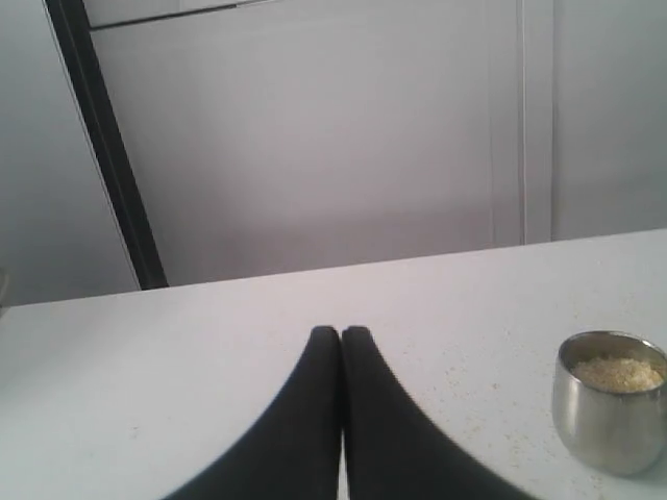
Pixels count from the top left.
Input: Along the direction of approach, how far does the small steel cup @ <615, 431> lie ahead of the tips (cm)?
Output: 15.3 centimetres.
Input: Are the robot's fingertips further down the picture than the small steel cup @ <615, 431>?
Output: No.
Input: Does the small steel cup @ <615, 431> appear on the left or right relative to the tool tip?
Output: Right.
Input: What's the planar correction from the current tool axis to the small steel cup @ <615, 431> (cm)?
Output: Right: 17.2 centimetres, down: 15.7 centimetres.
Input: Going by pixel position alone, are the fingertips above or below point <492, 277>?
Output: Below.
